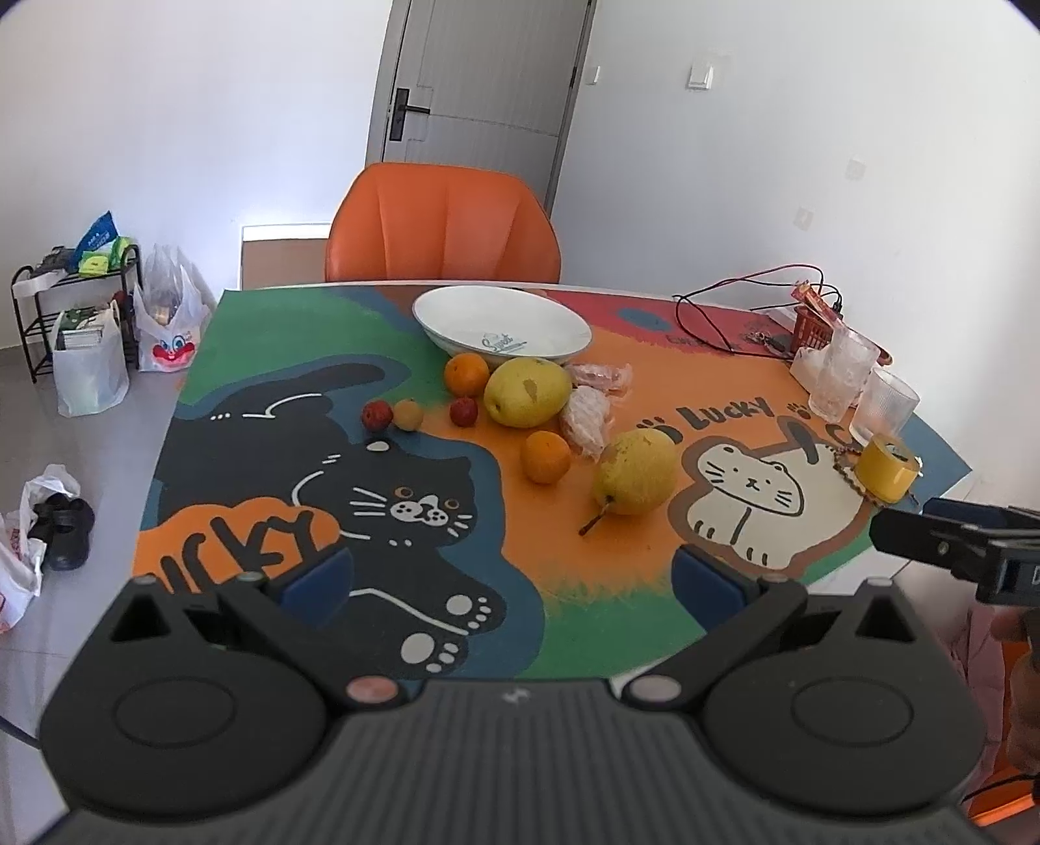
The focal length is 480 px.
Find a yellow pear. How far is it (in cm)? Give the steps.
Pixel: (525, 391)
Opposite edges: (483, 393), (569, 393)
Apparent size = 569 - 483 = 86 px
True size ≈ 7.3 cm
Depth = focal length · true size / apparent size = 480 · 7.3 / 86 = 40.7 cm
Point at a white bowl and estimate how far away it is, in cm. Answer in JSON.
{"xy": [504, 324], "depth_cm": 58.3}
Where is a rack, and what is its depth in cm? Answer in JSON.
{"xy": [128, 262], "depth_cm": 135.7}
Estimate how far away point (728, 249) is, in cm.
120.5
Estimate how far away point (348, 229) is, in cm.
79.6
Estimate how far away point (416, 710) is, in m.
0.055
